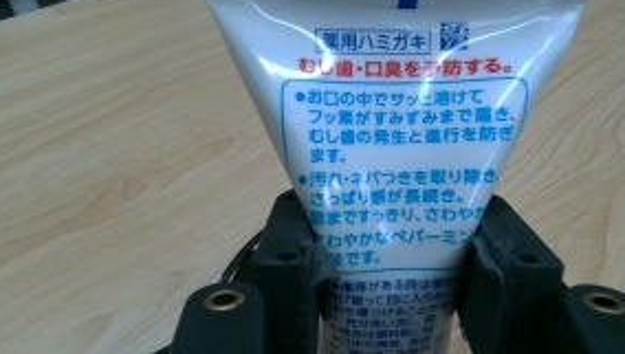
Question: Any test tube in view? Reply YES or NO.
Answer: NO

Question: Locate the white toothpaste tube with one point.
Answer: (397, 122)

